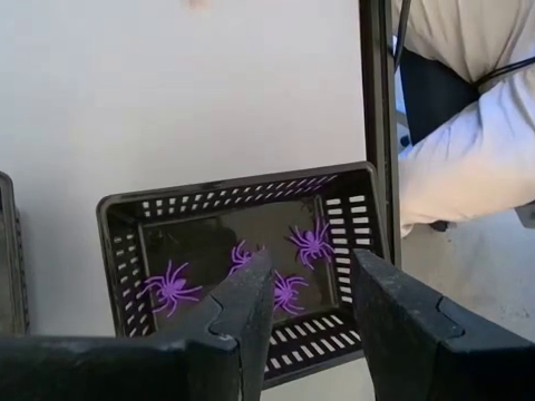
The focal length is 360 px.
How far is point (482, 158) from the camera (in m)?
0.592
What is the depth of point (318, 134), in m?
0.272
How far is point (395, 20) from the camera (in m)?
0.307
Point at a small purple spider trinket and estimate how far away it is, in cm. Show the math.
Pixel: (284, 293)
Edge pixels: (285, 311), (292, 276)
Size in pixels = √((292 - 285)² + (311 - 276)²) = 36 px
True size ≈ 2.5 cm
Depth = focal length · true size / size in pixels = 360 · 2.5 / 36 = 25.0 cm
